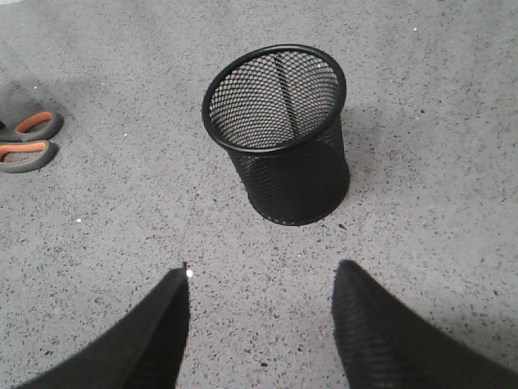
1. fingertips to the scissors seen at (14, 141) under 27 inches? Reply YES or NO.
YES.
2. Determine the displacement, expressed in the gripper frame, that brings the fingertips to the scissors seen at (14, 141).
10.2 inches to the left, 1.3 inches down, 12.6 inches forward.
